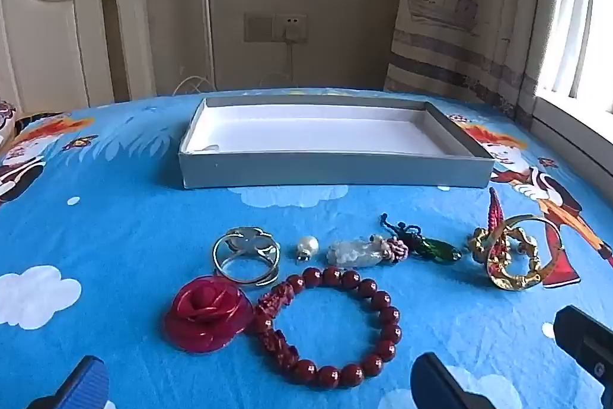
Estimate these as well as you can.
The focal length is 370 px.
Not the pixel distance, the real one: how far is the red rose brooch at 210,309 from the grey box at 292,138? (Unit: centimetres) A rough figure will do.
I get 26 centimetres.

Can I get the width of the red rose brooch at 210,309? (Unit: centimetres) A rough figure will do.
It measures about 5 centimetres.

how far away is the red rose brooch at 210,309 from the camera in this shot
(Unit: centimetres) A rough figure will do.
The depth is 18 centimetres.

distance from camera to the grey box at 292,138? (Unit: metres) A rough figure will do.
The depth is 0.38 metres.

